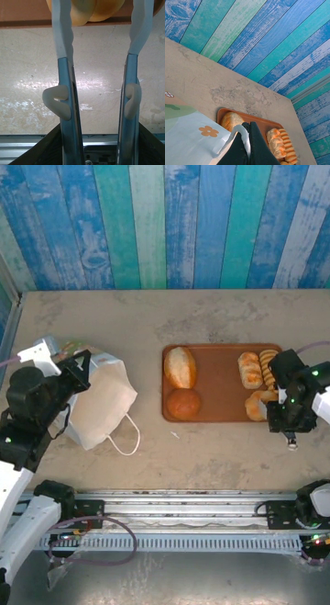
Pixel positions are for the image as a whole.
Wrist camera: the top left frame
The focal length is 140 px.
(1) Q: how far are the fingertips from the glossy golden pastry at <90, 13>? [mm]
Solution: 115 millimeters
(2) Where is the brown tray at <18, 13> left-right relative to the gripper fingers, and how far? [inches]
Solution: 4.0 inches to the left
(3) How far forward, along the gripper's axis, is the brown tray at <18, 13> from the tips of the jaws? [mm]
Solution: 114 millimeters
